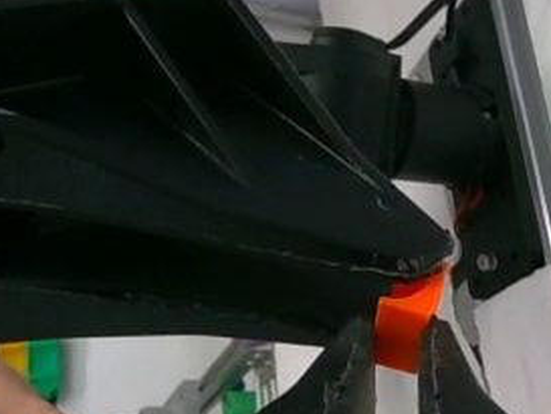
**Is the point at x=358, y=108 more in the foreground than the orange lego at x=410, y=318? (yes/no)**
no

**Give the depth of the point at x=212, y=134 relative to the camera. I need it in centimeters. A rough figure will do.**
15 centimeters

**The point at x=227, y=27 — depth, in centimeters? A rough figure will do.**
17 centimeters

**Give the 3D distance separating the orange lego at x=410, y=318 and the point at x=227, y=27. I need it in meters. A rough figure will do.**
0.08 meters

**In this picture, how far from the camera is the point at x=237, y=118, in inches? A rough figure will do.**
6 inches

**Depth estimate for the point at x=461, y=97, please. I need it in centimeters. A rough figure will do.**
47 centimeters

